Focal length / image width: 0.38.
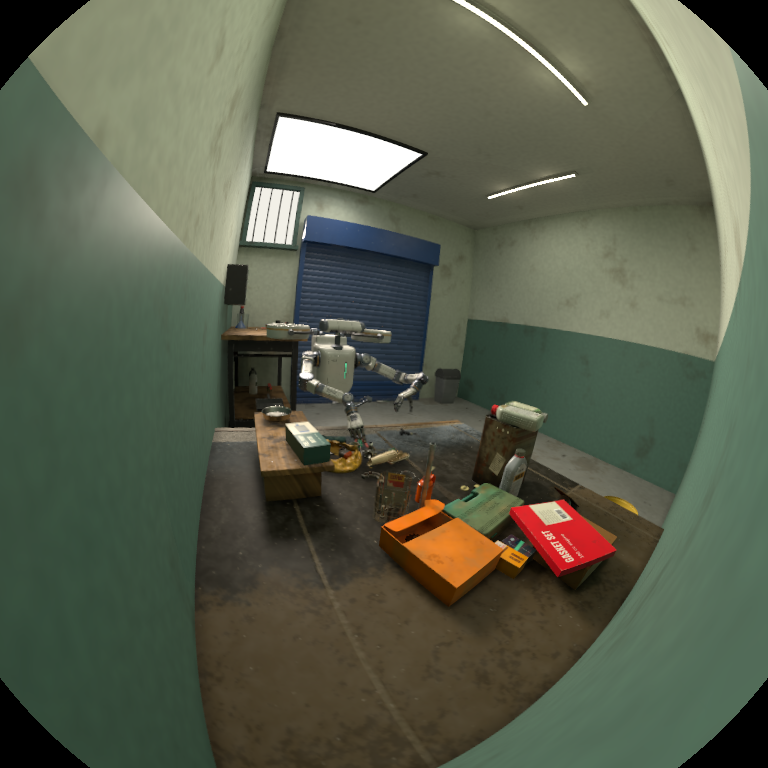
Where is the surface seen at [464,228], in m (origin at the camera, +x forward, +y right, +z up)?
(3.911, 1.232, 2.379)

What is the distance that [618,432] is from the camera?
7.342 feet

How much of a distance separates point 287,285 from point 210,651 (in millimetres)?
3290

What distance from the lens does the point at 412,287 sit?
3741 mm

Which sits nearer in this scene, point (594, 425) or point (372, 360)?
point (372, 360)

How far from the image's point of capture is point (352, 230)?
3.036 meters

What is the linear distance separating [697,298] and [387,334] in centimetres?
283.3

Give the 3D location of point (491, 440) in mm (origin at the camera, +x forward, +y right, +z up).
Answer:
(1163, 456, -240)

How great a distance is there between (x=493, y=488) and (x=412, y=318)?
10.081ft

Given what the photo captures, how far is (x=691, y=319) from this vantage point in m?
1.494

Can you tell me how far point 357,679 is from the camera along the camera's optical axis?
370 mm

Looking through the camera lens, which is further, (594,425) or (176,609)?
(594,425)

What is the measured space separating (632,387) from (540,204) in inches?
88.13

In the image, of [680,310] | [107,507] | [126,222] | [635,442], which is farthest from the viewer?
[635,442]

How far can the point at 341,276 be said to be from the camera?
3.295 metres

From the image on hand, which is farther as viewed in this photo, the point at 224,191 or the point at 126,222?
the point at 224,191

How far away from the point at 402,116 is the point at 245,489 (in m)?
2.567

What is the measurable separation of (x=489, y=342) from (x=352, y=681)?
13.338ft

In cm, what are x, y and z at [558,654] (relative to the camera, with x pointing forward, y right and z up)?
(38.5, 41.4, -64.2)

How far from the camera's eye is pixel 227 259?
1.788 meters

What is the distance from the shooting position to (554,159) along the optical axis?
1.645m

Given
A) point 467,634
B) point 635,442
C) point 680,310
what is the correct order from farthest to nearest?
point 635,442, point 680,310, point 467,634

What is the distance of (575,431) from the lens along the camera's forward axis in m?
2.714
